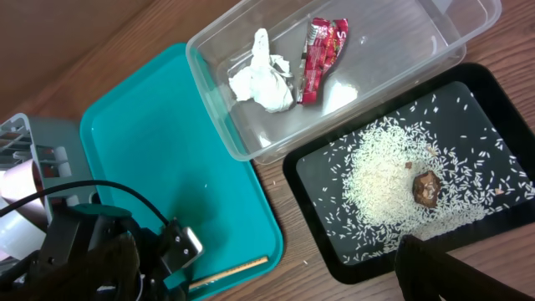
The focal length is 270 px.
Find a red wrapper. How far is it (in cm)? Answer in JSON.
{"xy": [328, 32], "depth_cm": 37.9}
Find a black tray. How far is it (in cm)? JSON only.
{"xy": [471, 76], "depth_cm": 33.3}
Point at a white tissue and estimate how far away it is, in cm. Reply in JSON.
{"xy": [259, 82], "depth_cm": 39.2}
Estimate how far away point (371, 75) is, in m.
0.377
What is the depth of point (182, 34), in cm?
49.2
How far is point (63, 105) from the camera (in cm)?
58.3
